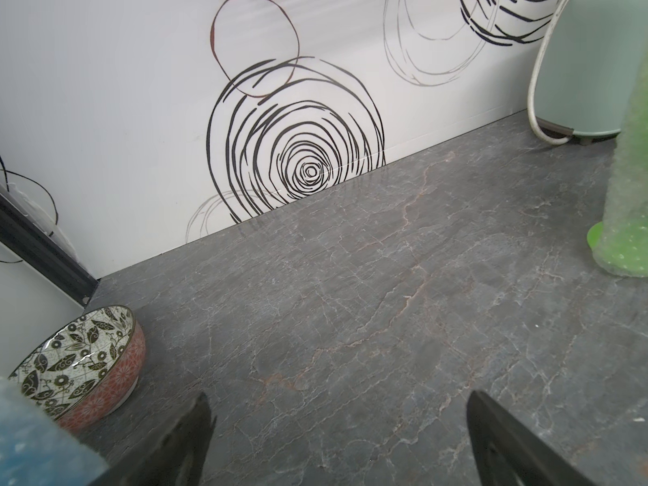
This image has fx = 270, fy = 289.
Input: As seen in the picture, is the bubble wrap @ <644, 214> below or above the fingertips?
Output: Above
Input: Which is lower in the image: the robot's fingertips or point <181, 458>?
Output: Point <181, 458>
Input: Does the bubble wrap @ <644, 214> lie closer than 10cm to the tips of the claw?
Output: No
